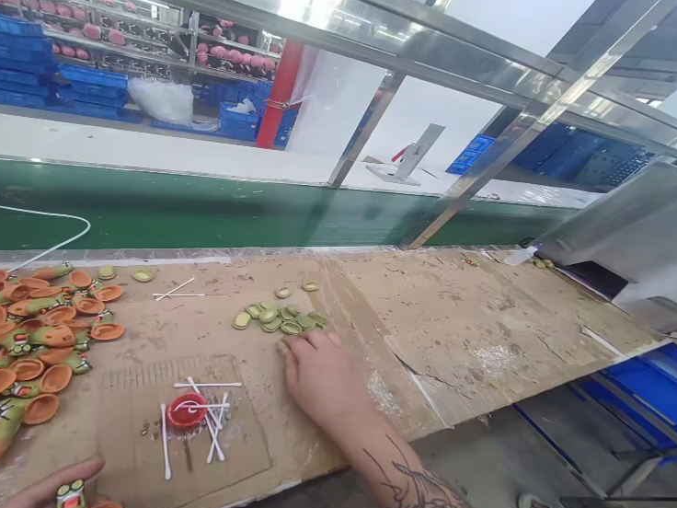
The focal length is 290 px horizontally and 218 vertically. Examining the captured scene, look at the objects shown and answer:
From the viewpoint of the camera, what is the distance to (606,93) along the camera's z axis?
761.1 centimetres

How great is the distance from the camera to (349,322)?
1.660 ft

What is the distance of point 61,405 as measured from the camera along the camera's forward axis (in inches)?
10.19

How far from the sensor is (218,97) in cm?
401.9

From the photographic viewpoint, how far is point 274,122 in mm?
1630

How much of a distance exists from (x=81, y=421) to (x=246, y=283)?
29.7 centimetres

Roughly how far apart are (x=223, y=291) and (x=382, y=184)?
981mm

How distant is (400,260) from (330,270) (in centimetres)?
21.0

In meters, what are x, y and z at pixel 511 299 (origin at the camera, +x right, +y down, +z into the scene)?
(0.396, 0.139, 0.788)

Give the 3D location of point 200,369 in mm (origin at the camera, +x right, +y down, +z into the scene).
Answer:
(-172, 191, 339)

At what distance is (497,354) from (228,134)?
136.66 inches

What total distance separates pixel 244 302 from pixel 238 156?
2.886ft

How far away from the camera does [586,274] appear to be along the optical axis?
104.6 centimetres

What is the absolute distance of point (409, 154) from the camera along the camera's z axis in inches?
50.74

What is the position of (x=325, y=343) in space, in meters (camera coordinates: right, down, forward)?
(-0.020, 0.146, 0.367)

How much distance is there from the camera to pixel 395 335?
1.714 ft

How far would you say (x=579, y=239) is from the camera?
1.054m
